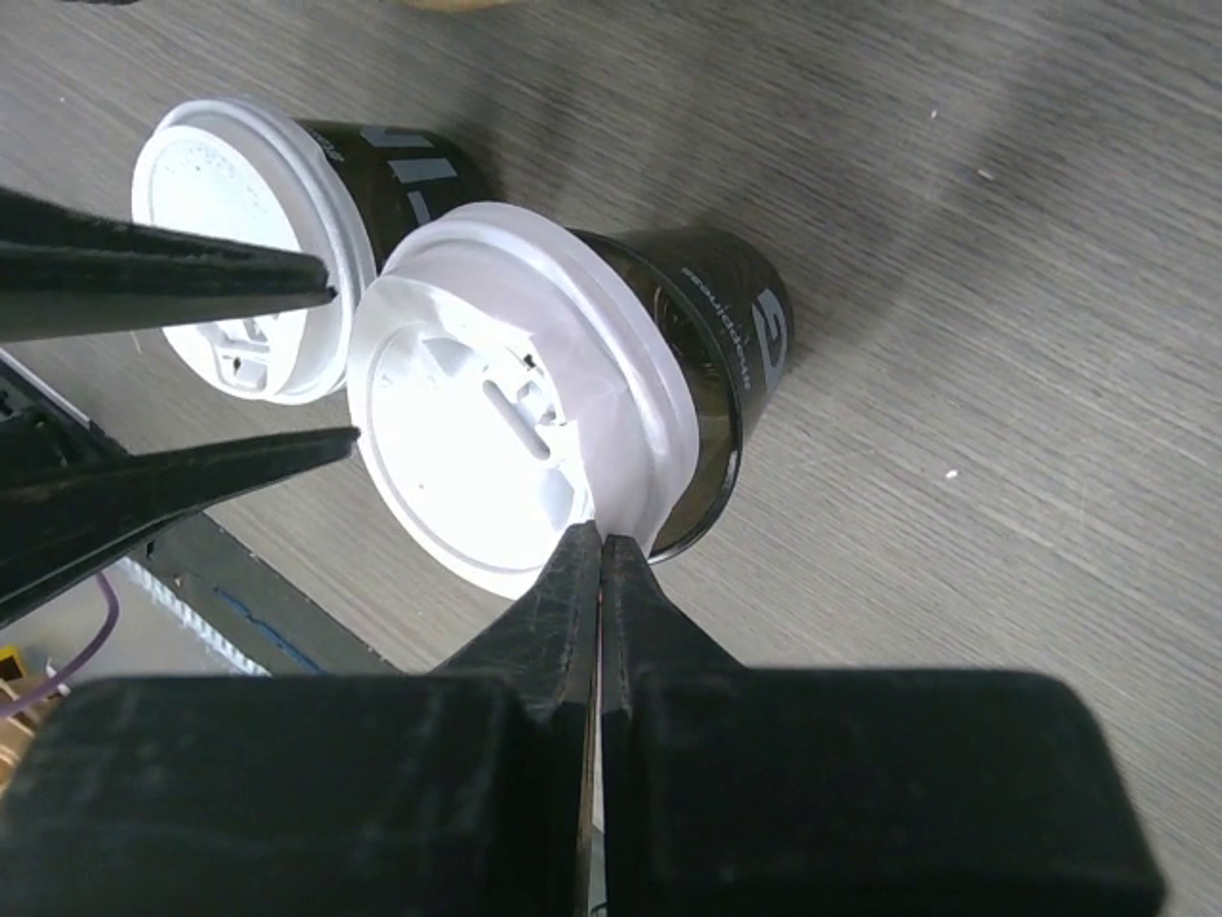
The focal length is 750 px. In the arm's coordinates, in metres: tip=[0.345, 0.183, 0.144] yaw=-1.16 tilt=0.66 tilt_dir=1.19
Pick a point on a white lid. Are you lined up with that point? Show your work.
White lid: pixel (520, 400)
Going straight down, the gripper lands at: (787, 373)
Gap right in the image ≈ -0.019 m
Gap up in the image ≈ 0.028 m (measured in the arm's xy plane; from this camera angle, the point appears below the landing spot)
Image right, in the arm's axes = (cos(yaw), sin(yaw)) = (cos(-1.16), sin(-1.16)) = (0.399, -0.917)
Image up, in the arm's axes = (-sin(yaw), cos(yaw)) = (0.917, 0.399)
Move = gap right · image right + gap up · image up = -0.019 · (0.399, -0.917) + 0.028 · (0.917, 0.399) = (0.018, 0.029) m
Goal = tip + move = (0.345, 0.183) + (0.018, 0.029) = (0.363, 0.212) m
Length of the move = √(0.018² + 0.029²) = 0.034 m
Lined up (within 0.02 m)? 0.034 ≥ 0.02, so no
